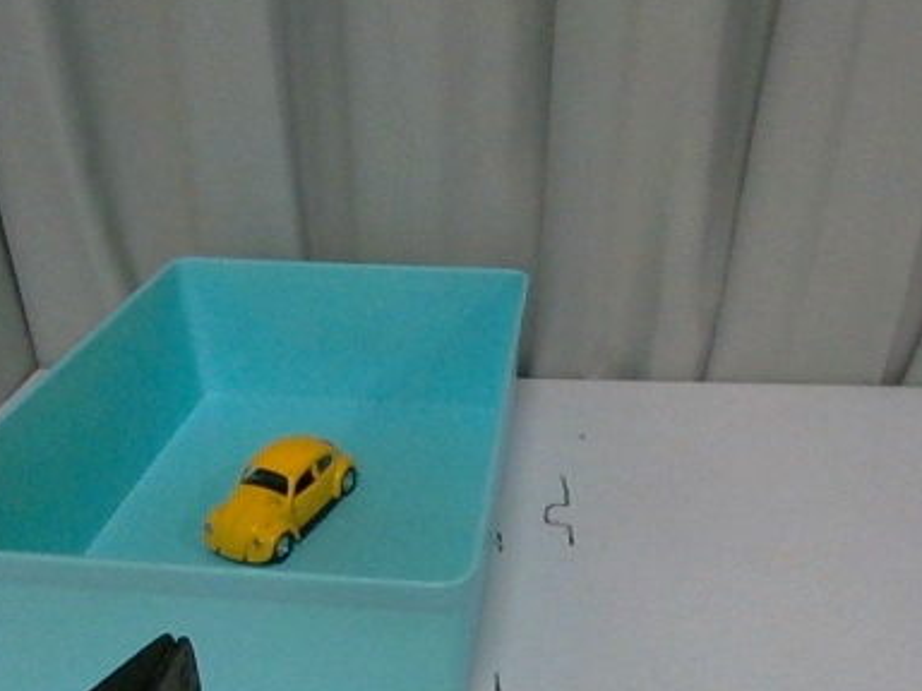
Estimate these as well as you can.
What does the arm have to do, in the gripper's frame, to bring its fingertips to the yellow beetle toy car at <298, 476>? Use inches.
Left: 4.1 in / down: 7.9 in / forward: 13.9 in.
